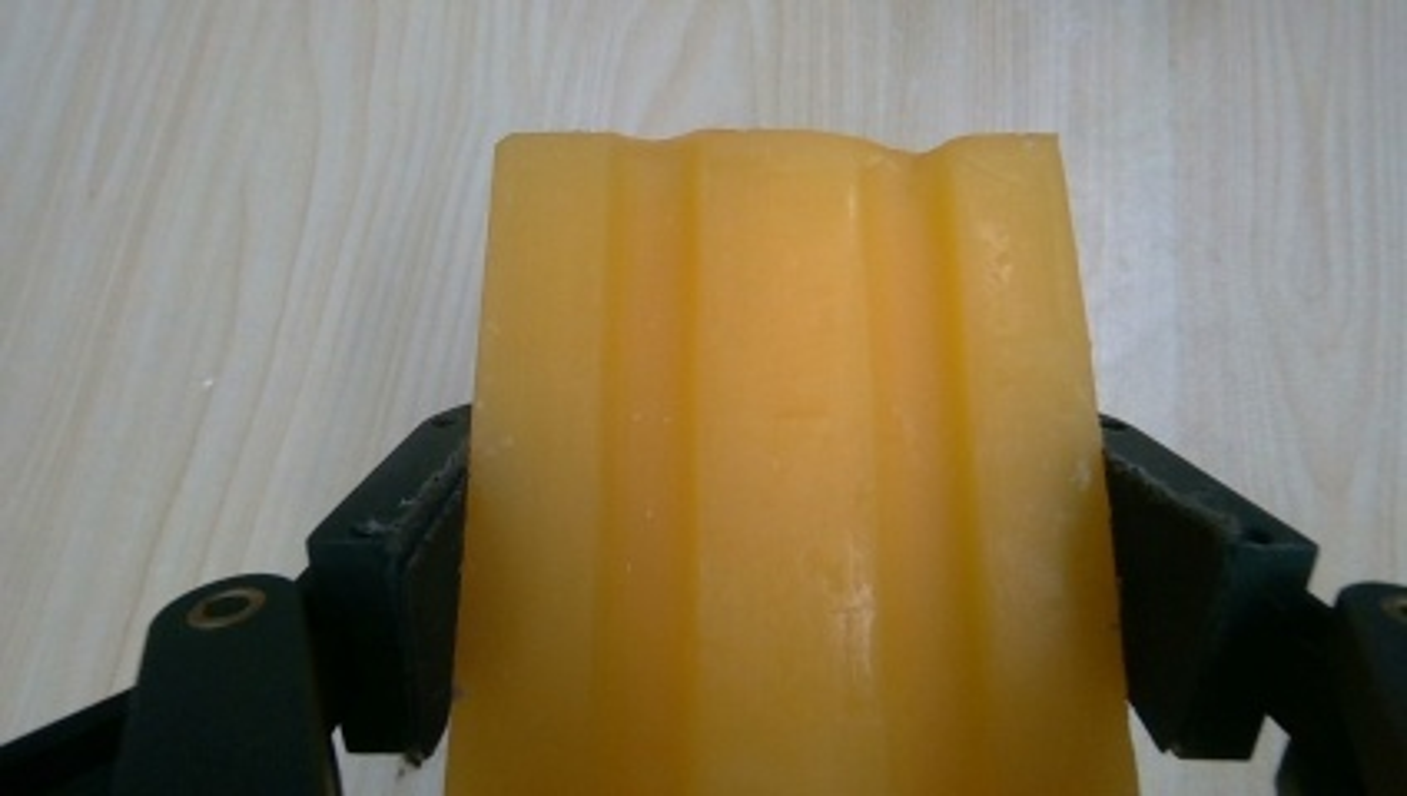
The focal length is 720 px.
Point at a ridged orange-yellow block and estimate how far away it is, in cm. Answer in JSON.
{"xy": [788, 562], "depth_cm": 7.3}
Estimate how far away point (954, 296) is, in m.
0.079
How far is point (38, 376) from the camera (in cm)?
20.8
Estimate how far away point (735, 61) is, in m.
0.217
